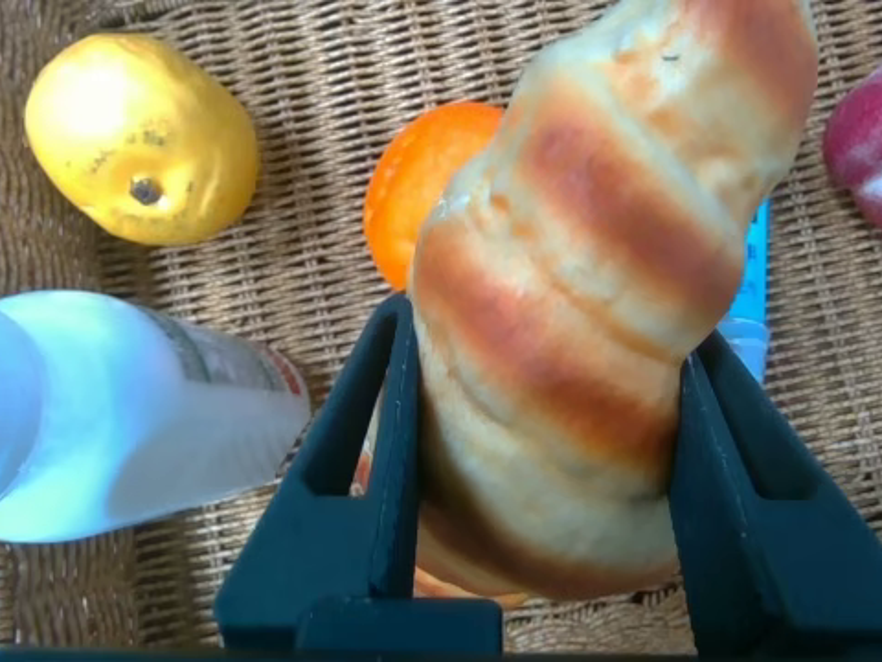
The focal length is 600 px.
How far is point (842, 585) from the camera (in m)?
0.065
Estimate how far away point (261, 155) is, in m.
0.254
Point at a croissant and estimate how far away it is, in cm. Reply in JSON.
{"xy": [596, 276], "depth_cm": 8.4}
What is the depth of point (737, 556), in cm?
7.2
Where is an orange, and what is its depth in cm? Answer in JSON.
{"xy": [421, 175], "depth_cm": 18.0}
